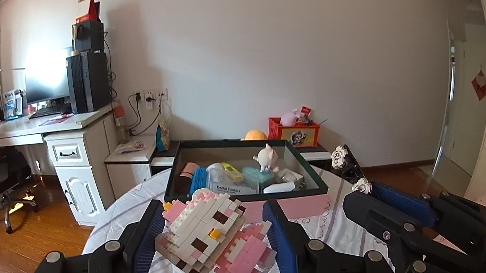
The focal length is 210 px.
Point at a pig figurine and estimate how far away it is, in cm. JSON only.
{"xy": [267, 157], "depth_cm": 41.5}
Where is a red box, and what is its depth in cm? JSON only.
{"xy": [302, 135], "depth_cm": 136.9}
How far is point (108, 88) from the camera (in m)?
1.313
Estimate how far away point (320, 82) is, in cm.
144.3
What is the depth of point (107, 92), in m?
1.292
